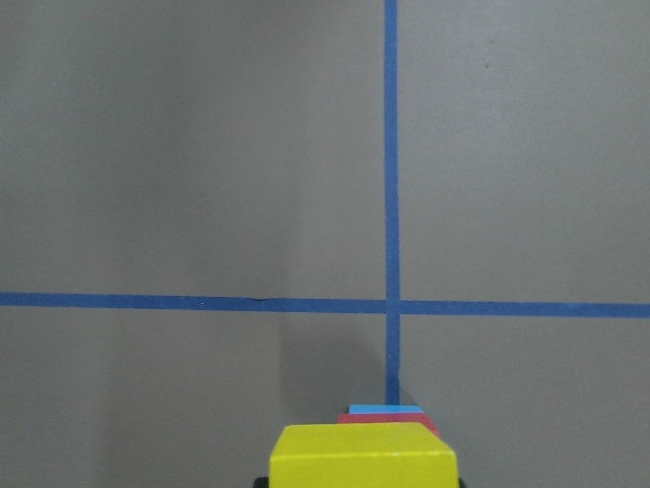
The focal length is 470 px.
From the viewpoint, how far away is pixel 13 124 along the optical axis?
1.169 ft

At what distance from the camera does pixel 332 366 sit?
31.8cm

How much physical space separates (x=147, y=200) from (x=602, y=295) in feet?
1.06

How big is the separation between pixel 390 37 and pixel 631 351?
0.28 metres

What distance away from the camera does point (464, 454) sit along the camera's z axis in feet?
1.00

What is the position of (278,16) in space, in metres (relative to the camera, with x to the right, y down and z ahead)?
(-0.035, -0.174, 0.357)

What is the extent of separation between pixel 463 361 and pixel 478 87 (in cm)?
19.4

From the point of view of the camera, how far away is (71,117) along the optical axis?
0.35m

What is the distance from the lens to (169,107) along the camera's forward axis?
1.152ft

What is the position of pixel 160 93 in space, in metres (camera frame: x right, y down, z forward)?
(-0.123, -0.115, 0.353)

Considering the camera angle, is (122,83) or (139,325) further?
(122,83)

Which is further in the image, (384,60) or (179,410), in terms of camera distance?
(384,60)

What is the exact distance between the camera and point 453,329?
31.8cm

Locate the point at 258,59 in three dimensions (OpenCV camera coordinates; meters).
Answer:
(-0.050, -0.139, 0.353)

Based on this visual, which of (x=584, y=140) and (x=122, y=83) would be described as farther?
(x=122, y=83)

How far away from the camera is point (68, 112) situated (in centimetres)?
35.5

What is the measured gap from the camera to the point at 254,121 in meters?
0.35

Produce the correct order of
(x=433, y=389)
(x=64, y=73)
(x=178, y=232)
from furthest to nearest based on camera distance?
(x=64, y=73) → (x=178, y=232) → (x=433, y=389)

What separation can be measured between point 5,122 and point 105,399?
22.2 centimetres

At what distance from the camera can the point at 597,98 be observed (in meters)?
0.34

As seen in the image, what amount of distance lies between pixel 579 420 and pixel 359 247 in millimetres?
182

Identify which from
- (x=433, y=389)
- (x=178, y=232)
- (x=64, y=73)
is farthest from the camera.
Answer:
(x=64, y=73)

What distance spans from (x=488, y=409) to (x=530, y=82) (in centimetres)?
23.0
